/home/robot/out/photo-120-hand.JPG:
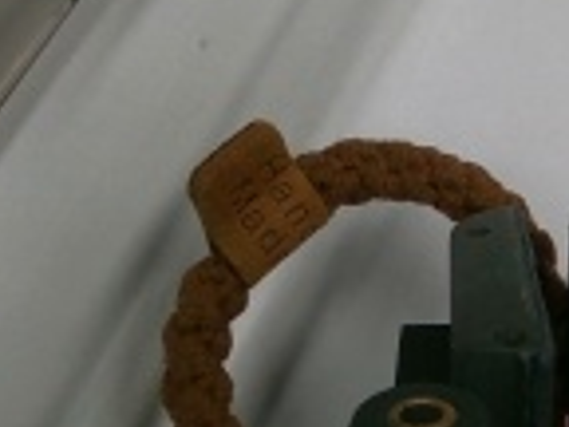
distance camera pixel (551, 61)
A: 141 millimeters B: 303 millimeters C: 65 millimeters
A

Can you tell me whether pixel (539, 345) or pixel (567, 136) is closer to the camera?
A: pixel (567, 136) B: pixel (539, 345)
B

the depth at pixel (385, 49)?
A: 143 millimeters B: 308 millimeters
A

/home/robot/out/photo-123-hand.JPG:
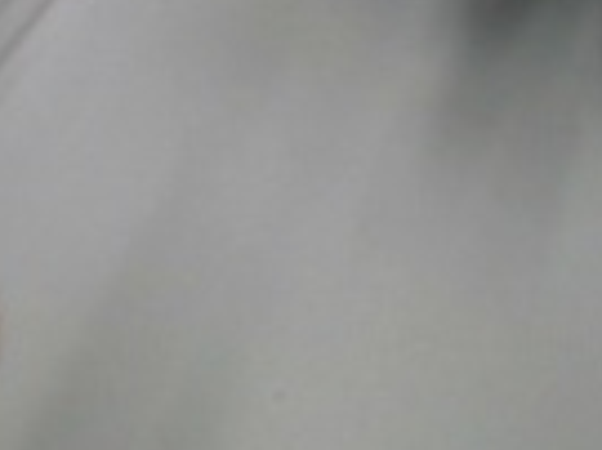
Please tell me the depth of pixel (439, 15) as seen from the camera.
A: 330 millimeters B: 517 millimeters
A

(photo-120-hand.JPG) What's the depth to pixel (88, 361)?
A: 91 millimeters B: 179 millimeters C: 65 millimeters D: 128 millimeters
D

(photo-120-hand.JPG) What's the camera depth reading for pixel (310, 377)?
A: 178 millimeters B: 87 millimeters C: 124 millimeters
C

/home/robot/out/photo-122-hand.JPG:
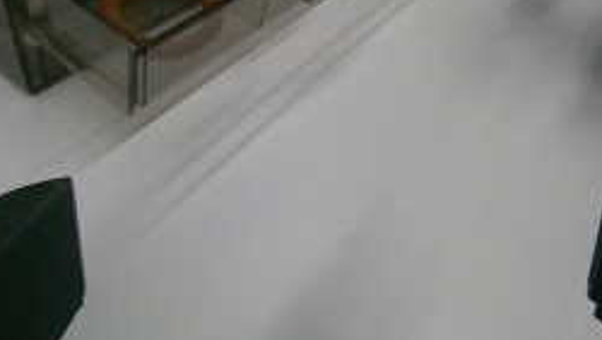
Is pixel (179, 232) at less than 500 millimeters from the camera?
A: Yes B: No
A

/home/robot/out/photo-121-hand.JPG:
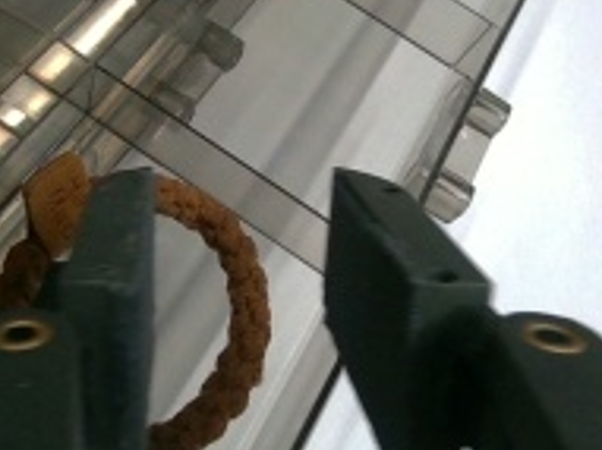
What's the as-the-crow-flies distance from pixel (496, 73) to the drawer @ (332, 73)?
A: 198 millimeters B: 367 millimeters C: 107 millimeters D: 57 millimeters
D

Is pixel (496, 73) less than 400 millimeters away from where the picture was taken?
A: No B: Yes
B

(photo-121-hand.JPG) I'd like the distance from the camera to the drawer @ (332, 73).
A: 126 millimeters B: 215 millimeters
B

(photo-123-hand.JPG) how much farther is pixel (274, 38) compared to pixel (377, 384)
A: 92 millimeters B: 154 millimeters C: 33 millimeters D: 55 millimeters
D

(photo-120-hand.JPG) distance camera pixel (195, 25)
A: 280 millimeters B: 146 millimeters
B

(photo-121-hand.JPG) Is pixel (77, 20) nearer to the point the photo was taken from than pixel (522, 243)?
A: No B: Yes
B

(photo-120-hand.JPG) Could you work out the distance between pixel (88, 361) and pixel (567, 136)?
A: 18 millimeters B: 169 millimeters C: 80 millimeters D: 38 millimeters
C

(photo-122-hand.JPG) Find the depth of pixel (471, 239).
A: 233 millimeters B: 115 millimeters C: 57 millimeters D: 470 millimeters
A

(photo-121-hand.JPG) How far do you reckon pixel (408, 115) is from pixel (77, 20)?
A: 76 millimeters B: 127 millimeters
B

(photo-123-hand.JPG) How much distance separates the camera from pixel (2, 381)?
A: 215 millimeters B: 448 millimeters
A

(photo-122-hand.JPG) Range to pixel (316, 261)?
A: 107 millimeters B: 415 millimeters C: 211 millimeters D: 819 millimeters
C

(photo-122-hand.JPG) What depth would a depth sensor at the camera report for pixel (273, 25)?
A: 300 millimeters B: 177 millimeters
A

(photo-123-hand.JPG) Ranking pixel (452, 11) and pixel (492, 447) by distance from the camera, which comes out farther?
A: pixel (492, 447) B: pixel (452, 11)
B

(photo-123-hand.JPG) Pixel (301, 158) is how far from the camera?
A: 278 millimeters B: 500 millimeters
A

